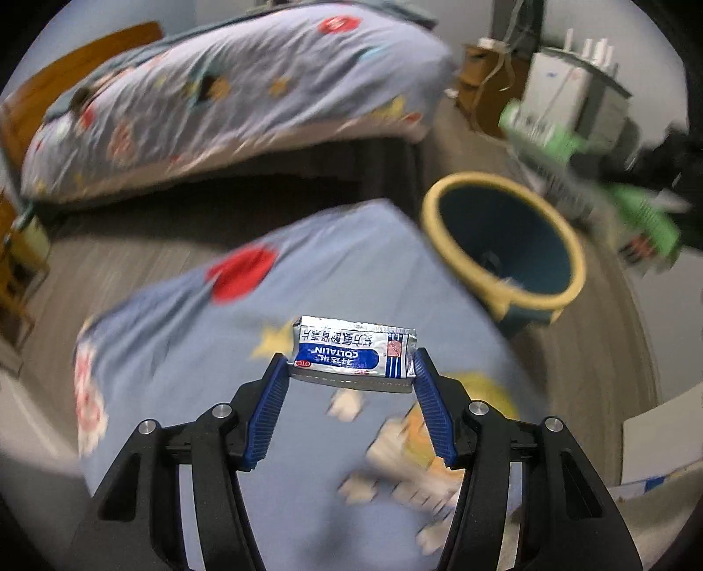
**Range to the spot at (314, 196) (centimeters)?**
The distance between the lens and the spot at (314, 196) is 75.5 centimeters.

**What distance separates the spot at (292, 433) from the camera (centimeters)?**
From where the picture was taken, the spot at (292, 433) is about 21.3 centimeters away.

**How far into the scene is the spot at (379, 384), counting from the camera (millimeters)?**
In this image, the depth of the spot at (379, 384) is roughly 111 millimeters.

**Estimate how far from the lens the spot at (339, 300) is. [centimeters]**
From where the picture was taken, the spot at (339, 300) is about 28.9 centimeters away.

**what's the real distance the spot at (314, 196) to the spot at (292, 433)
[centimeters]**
The segment joining the spot at (314, 196) and the spot at (292, 433) has a length of 67.6 centimeters.

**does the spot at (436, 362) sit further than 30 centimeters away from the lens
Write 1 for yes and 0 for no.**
0

